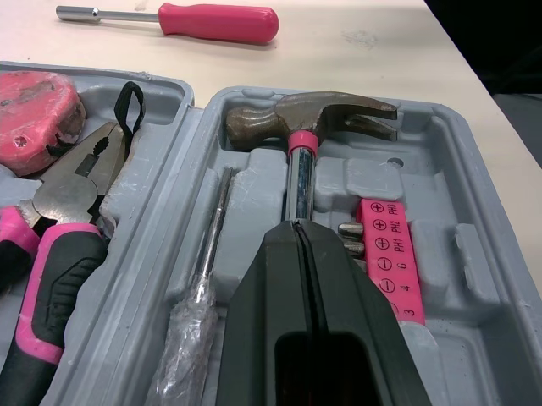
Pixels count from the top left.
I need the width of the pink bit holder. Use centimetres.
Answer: 1.6
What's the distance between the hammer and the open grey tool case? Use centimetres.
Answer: 8.3
